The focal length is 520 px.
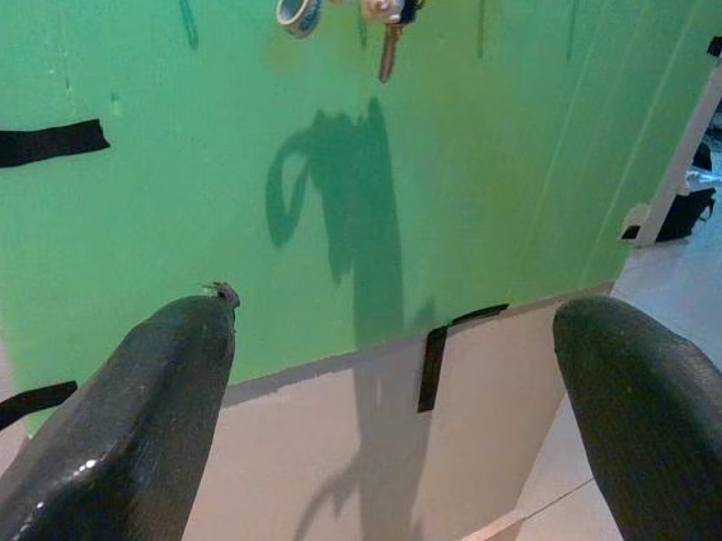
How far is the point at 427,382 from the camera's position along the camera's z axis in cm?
51.2

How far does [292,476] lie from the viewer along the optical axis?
47.8 cm

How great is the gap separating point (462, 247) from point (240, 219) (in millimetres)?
200

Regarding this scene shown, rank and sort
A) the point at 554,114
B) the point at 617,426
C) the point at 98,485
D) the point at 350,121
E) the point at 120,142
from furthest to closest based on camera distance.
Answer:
the point at 554,114
the point at 350,121
the point at 120,142
the point at 617,426
the point at 98,485

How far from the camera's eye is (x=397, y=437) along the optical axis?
54.2 centimetres

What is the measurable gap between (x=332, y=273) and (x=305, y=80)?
13.8 centimetres

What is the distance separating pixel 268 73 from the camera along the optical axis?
0.285 m

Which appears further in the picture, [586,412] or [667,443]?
[586,412]

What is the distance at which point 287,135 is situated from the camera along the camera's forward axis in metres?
0.309

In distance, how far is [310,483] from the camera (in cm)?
49.8

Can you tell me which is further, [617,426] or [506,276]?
[506,276]

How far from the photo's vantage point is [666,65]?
1.523 feet

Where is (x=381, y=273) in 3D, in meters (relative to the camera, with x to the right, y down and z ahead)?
(0.017, 0.003, 0.405)

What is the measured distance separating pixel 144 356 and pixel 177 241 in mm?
248

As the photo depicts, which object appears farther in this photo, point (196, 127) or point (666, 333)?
point (196, 127)

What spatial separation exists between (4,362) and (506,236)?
38.1 cm

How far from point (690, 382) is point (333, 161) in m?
0.285

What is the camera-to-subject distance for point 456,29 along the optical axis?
0.333 metres

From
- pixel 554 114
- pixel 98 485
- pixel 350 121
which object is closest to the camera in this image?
pixel 98 485

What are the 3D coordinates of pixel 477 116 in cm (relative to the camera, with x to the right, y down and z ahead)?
(8.5, -11.2, 37.9)

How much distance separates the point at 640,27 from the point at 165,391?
485mm

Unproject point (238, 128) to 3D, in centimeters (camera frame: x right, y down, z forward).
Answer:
(-6.9, -8.0, 29.1)

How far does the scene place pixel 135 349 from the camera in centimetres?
7.2
